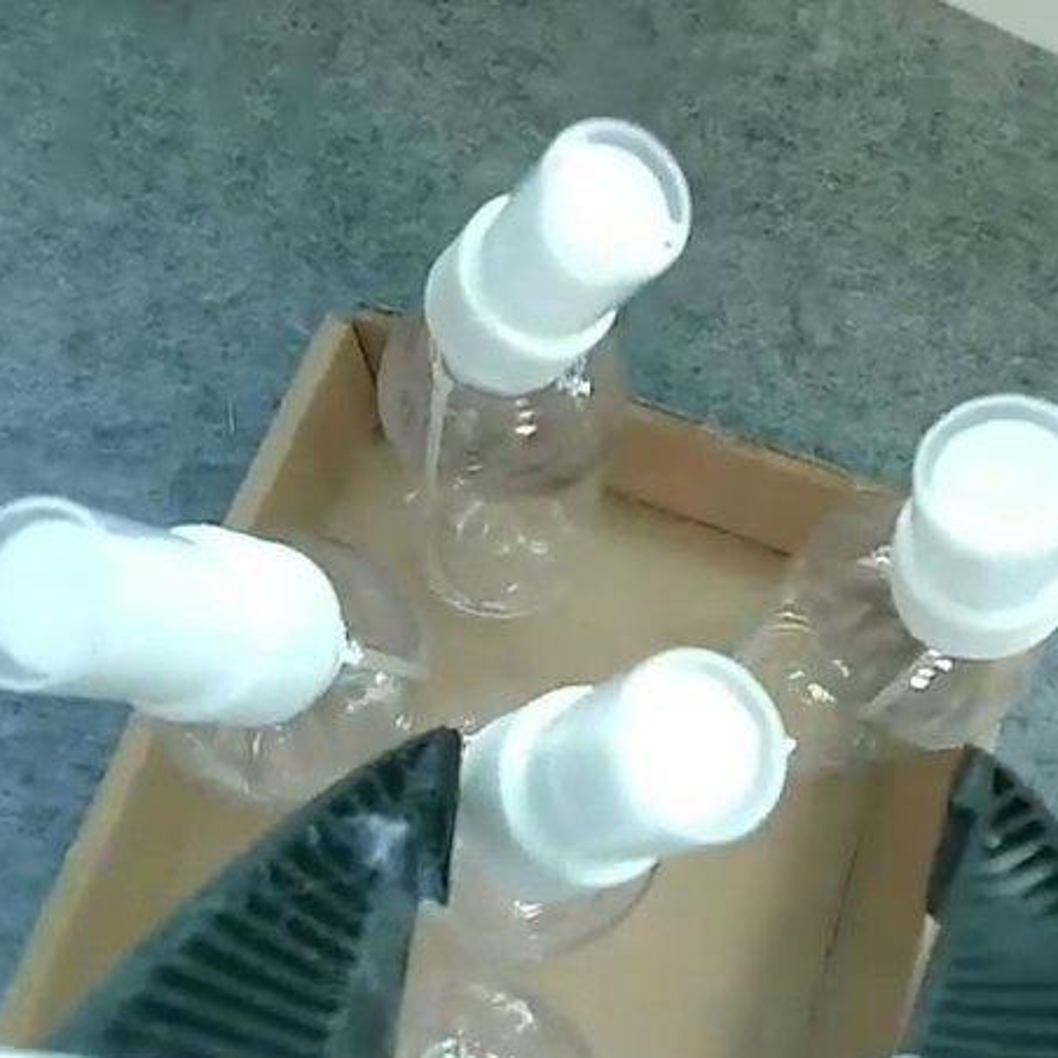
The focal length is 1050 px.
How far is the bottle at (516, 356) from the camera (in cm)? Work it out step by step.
Actual size ~ 3.8 cm
Edges: (408, 320), (626, 393)
Apparent size = sqrt((626 - 408)**2 + (393 - 320)**2) = 230 px
Distance from the camera = focal length * actual size / apparent size = 1050 * 3.8 / 230 = 17.3 cm
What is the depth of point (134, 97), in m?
0.274
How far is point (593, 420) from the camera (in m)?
0.168
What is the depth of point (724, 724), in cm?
9.3
